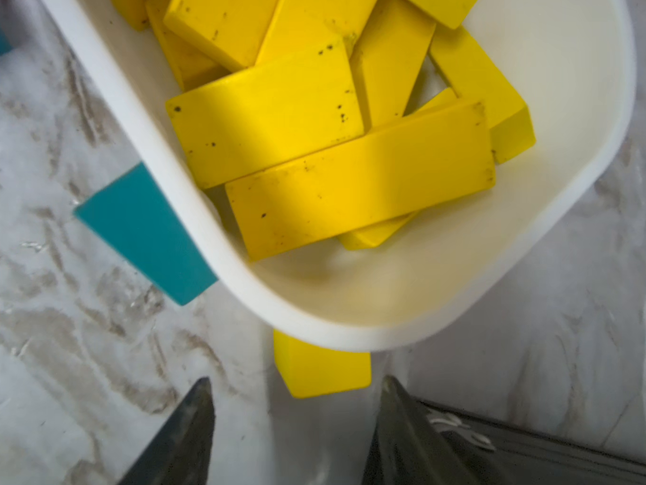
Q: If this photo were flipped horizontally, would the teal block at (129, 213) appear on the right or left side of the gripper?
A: Right.
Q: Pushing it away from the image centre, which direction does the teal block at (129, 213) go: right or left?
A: Left.
